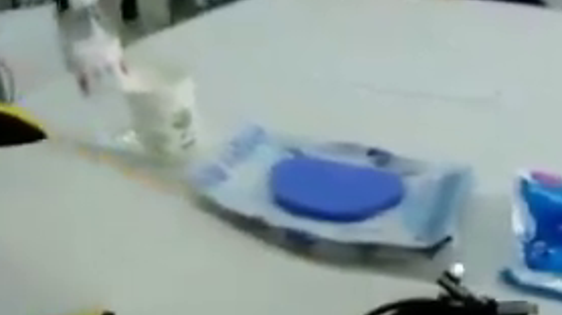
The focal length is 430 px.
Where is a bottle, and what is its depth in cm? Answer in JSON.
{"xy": [87, 39], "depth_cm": 37.8}
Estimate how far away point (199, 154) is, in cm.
40.3
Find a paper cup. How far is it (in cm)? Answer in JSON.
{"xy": [160, 93], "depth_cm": 35.2}
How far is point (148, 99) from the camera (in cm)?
35.0
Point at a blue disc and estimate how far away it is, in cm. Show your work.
Location: (314, 188)
Endpoints: (268, 180), (398, 202)
Size in pixels = sqrt((398 - 268)^2 + (202 - 180)^2) = 132 px
Physical size: about 10.4 cm
Depth = focal length * physical size / size in pixels = 430 * 10.4 / 132 = 33.9 cm
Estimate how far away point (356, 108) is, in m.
0.477
